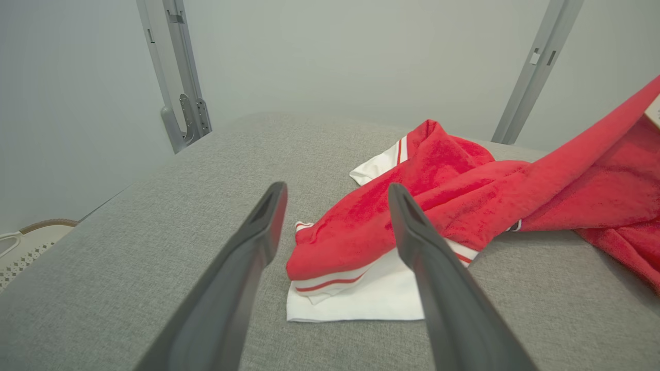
Prompt: Is point (586, 235) nearer the camera than point (69, 294) is?
A) Yes B) No
Response: B

Prompt: Guess how far point (67, 308) is from the lens.
A) 11.1 centimetres B) 29.8 centimetres C) 6.8 centimetres D) 18.2 centimetres
Response: D

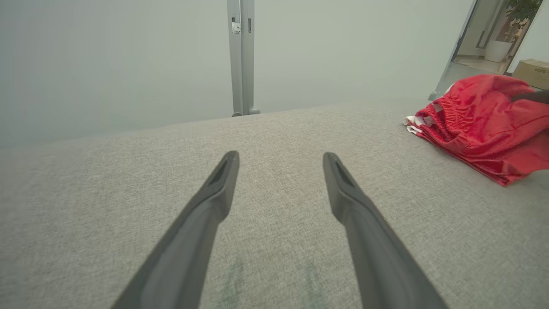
Prompt: Is point (272, 95) nearer the camera than point (358, 171) is?
A) Yes B) No
Response: B

Prompt: Guess how far point (129, 51) is from the lens.
A) 48.1 centimetres B) 82.0 centimetres
Response: A

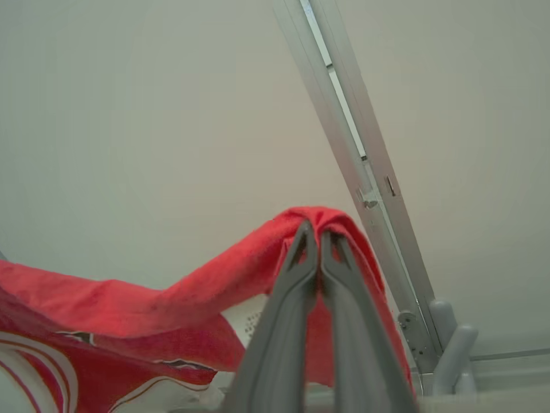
Prompt: Is point (116, 239) nearer the camera than point (403, 312) is?
A) No B) Yes
Response: A

Prompt: Guess how far point (415, 206) is from the lens.
A) 87.4 centimetres B) 43.6 centimetres
Response: B

